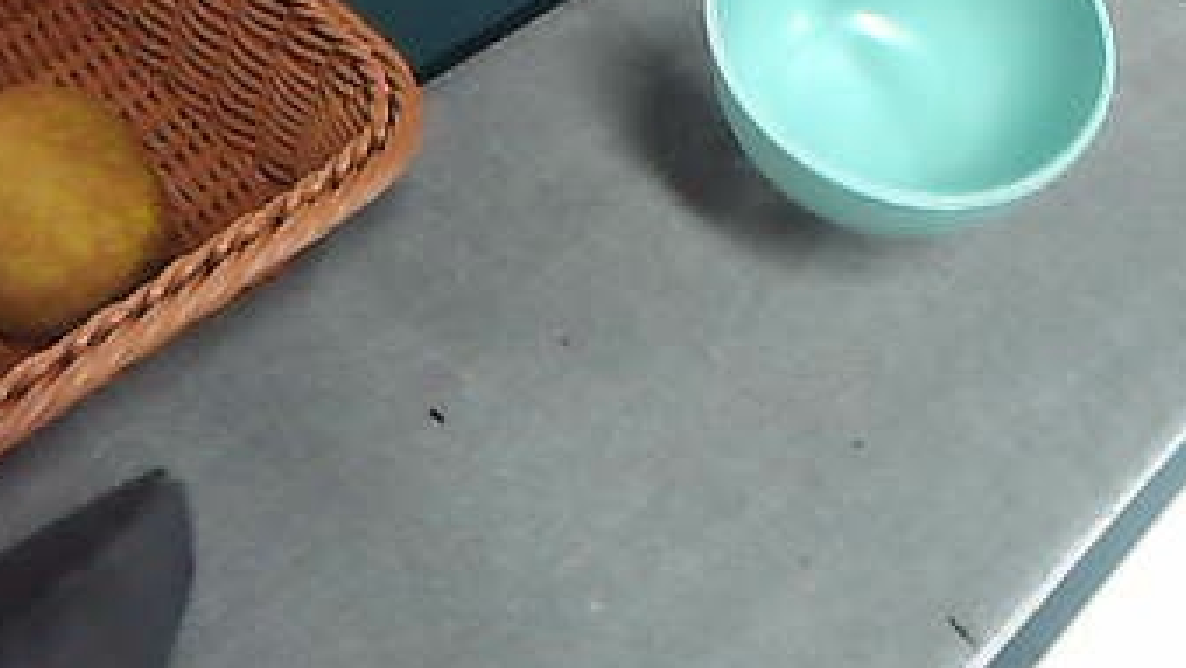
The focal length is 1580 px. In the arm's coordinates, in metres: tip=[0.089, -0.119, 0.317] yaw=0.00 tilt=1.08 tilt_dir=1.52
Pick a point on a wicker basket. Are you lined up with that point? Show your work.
Wicker basket: pixel (169, 33)
Where the gripper would land, going straight down: below the image
Gap right in the image ≈ -0.165 m
Gap up in the image ≈ 0.285 m
Image right, in the arm's axes = (cos(yaw), sin(yaw)) = (cos(0.00), sin(0.00)) = (1.000, 0.000)
Image up, in the arm's axes = (-sin(yaw), cos(yaw)) = (0.000, 1.000)
Move = gap right · image right + gap up · image up = -0.165 · (1.000, 0.000) + 0.285 · (0.000, 1.000) = (-0.165, 0.285) m
Target = tip + move = (0.089, -0.119) + (-0.165, 0.285) = (-0.076, 0.166) m
Length of the move = √((-0.165)² + 0.285²) = 0.329 m
Lined up (within 0.02 m)? 0.329 ≥ 0.02, so no
